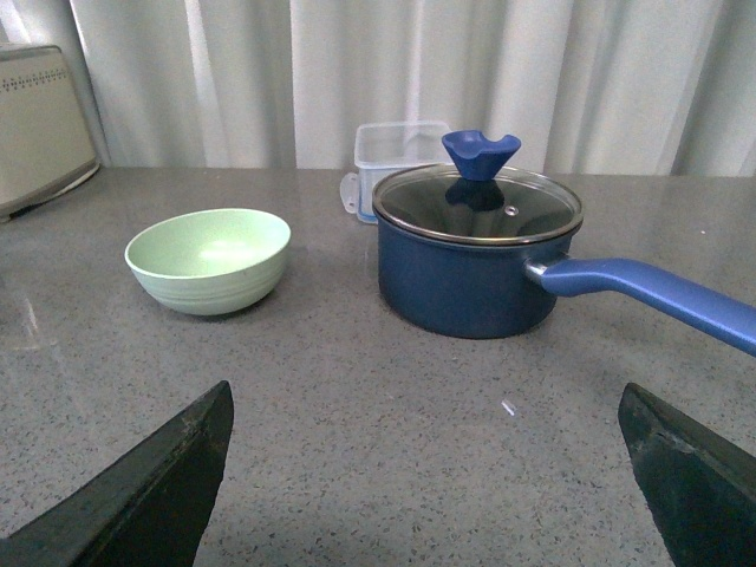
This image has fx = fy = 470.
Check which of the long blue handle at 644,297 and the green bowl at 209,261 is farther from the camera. green bowl
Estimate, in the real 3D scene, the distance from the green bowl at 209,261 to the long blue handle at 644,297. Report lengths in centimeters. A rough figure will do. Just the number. 36
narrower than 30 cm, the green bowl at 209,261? Yep.
